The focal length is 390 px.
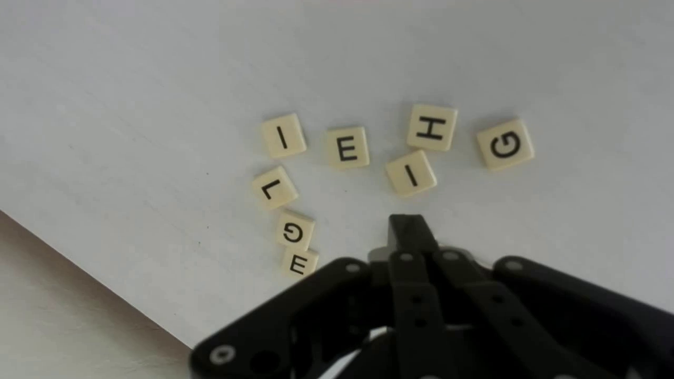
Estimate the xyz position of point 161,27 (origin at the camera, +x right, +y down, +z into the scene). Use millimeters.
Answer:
(-82, -76, 179)

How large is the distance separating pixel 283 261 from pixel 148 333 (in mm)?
135

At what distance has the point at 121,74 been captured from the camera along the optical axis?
0.634 ft

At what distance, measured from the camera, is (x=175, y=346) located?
273 millimetres

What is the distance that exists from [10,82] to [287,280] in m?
0.185

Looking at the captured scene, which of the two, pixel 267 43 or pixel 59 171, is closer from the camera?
pixel 267 43

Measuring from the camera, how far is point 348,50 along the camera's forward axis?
165 millimetres

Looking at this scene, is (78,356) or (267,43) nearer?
(267,43)

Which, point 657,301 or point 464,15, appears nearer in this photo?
point 464,15

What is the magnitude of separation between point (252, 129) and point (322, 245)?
71 mm

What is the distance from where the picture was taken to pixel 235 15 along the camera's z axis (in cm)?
17.0

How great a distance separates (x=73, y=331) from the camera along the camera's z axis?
11.41 inches

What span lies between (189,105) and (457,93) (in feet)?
0.418

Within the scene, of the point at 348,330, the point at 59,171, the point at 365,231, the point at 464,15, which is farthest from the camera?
the point at 59,171

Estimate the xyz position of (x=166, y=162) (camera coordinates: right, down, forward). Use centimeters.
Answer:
(-9.3, -1.6, 20.8)

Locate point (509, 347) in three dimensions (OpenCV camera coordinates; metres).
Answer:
(0.036, 0.032, 0.080)

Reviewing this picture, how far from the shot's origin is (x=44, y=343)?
0.989 feet

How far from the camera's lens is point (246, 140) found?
0.193m

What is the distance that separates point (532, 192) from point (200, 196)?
167 mm

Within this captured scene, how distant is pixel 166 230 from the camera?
228mm

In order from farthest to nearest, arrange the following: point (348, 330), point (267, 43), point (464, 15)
point (267, 43), point (464, 15), point (348, 330)

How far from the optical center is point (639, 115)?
15.2cm

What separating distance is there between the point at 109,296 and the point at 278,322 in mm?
227
